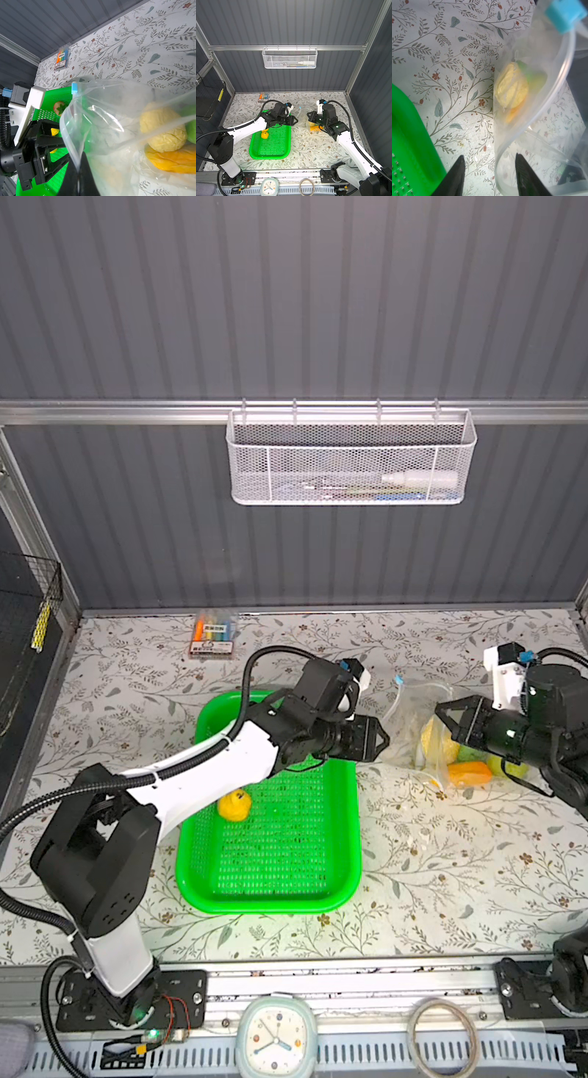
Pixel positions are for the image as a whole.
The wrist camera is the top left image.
Which one is closer to the lens, the spot at 156,180 or the spot at 132,69, in this image?
Answer: spot at 156,180
Is the spot at 38,73 nearer the camera than the spot at 171,72 is? Write 1 for yes and 0 for no.
Answer: 0
For my depth test, please say which of the spot at 68,63 and the spot at 45,69 is the farther object.
Answer: spot at 45,69
What is the distance between the camera and the spot at 2,181? In cm, please. No need to be exact. Leave out the unit.
Answer: 58
The spot at 132,69 to the spot at 68,63, how far? In cm, please. No need to be exact. Leave out the unit.
Answer: 33
